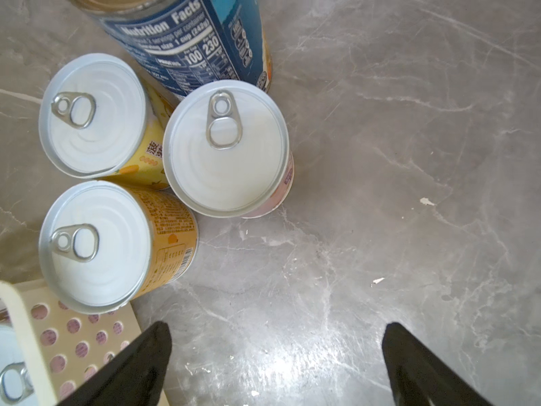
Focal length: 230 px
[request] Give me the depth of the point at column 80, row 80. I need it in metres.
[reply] 0.150 m
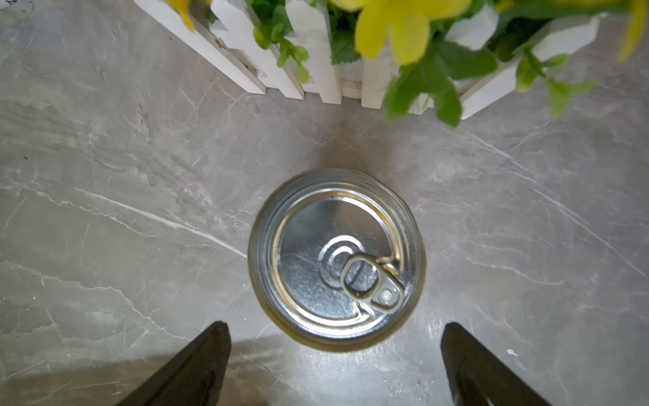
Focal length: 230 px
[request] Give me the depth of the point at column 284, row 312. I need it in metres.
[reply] 0.119 m
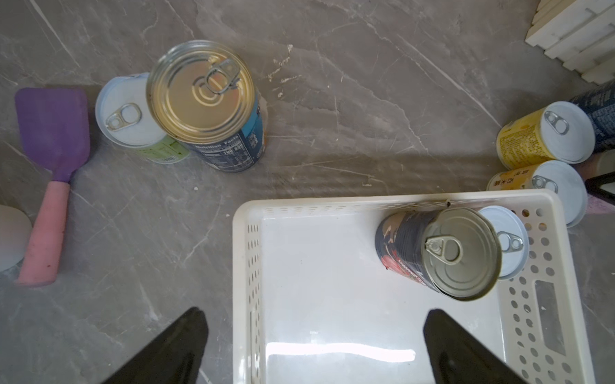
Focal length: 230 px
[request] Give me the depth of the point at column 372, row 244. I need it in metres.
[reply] 0.297 m
